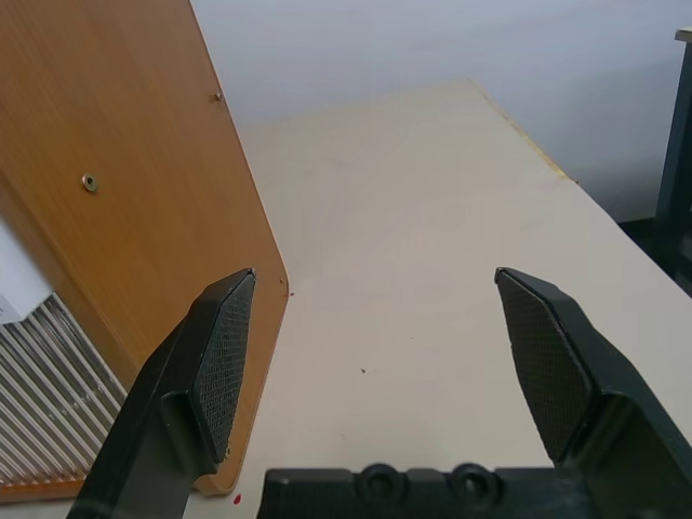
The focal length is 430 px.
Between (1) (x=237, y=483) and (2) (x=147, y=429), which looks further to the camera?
(1) (x=237, y=483)

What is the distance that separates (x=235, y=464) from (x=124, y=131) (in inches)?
6.46

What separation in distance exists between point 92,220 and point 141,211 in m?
0.03

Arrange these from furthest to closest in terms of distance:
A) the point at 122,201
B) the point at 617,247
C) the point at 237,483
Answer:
the point at 617,247
the point at 237,483
the point at 122,201

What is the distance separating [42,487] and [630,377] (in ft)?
0.84

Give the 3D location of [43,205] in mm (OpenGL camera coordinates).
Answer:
(-87, 15, -124)

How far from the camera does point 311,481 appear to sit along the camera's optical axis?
0.06m

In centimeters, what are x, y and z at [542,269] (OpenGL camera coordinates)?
(13.9, -0.8, -28.9)

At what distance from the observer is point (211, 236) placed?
0.724ft

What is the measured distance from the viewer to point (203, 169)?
22.3 cm

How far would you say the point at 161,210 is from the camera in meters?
0.18

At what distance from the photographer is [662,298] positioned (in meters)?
0.25

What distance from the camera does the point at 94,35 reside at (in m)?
0.16

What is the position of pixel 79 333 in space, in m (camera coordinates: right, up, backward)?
(-0.089, -0.026, -0.145)

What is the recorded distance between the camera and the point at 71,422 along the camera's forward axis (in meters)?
0.18

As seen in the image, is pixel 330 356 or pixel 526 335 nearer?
pixel 526 335

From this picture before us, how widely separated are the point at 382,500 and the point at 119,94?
0.17 metres

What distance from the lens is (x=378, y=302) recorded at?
0.967 ft

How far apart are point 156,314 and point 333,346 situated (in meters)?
0.13

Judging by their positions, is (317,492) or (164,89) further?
(164,89)

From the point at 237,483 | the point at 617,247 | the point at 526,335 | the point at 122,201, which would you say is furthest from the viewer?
the point at 617,247

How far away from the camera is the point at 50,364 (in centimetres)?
15.7

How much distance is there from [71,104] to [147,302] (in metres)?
0.07
